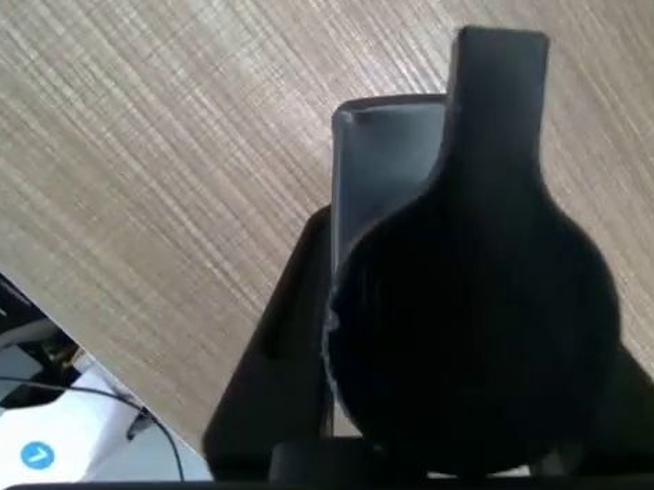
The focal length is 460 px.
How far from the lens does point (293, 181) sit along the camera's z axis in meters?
0.166

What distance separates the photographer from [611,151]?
15.3cm

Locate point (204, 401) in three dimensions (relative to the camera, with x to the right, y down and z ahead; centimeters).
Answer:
(-4.8, 6.3, 18.7)

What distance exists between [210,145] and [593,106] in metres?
0.135

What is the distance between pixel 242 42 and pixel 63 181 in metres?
0.079

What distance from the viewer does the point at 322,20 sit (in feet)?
0.514

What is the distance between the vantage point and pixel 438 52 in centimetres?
15.8

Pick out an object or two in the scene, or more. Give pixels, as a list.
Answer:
- cap (470, 329)

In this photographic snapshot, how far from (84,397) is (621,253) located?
30.02 inches

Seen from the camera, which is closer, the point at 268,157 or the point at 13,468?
the point at 268,157

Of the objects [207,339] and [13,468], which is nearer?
[207,339]

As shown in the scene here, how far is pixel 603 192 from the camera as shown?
15.5 cm

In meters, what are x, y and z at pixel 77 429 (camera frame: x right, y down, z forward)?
(-0.374, 0.279, 0.721)

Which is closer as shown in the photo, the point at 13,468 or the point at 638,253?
the point at 638,253

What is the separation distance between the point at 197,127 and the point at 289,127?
31 mm

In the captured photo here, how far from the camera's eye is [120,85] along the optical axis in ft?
0.520

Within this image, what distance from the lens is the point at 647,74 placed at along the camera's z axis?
14.8 cm

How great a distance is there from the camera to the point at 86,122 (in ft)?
0.531
